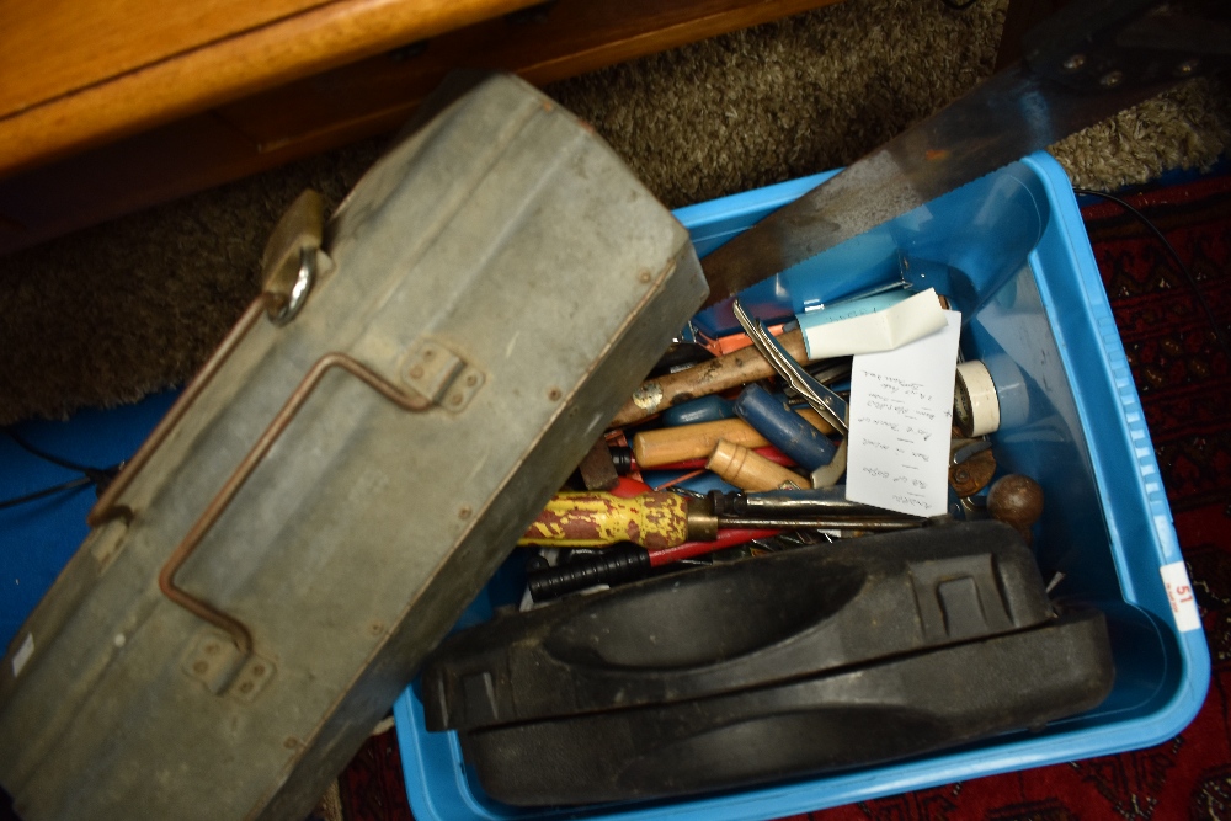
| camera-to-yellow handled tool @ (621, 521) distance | 0.56m |
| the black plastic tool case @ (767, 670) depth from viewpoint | 0.45m |
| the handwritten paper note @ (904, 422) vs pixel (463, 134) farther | the handwritten paper note @ (904, 422) |
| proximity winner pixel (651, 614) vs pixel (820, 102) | pixel (651, 614) |
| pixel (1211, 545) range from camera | 0.67m |
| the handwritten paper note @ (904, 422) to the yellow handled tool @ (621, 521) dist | 0.18m |
